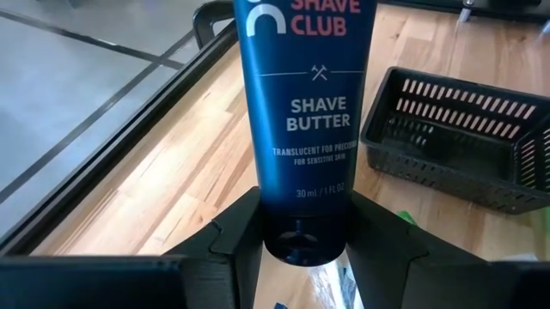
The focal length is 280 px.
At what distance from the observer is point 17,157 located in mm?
1527

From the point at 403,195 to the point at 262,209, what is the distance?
0.214 metres

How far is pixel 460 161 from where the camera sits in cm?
27.9

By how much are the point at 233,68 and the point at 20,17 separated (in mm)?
3301

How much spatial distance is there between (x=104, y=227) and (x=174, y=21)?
238.6 centimetres

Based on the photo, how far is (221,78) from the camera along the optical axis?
0.395 meters

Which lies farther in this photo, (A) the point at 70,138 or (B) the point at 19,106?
(B) the point at 19,106

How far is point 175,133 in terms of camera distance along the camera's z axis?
1.112ft

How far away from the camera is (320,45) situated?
6.4 cm

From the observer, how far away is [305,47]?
0.211 ft

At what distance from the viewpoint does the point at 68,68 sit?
198.4 cm

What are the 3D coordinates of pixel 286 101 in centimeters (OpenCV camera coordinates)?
(0.2, -1.4, 7.0)

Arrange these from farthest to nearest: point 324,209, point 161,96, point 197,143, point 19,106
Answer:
point 19,106
point 161,96
point 197,143
point 324,209

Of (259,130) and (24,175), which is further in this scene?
(24,175)

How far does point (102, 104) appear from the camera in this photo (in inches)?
67.78

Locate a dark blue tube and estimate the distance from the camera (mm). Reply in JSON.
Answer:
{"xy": [296, 112], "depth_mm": 70}

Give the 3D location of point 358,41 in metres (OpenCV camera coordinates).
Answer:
(0.020, -0.028, 0.067)

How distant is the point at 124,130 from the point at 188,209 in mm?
134
